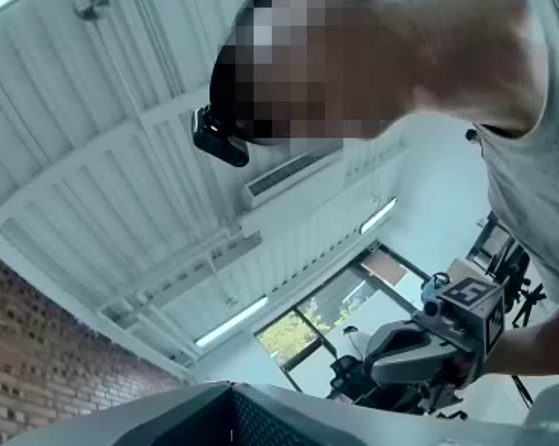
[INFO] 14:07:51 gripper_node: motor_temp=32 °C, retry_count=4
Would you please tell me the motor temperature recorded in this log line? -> 32 °C
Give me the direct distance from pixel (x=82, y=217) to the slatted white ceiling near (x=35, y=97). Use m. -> 0.97
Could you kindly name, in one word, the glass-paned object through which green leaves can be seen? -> Window
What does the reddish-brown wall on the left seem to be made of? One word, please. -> Brick
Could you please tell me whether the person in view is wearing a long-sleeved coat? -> No, they aren't.
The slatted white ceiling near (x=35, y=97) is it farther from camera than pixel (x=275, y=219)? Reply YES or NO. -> NO
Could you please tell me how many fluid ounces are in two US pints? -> 32 fluid ounces
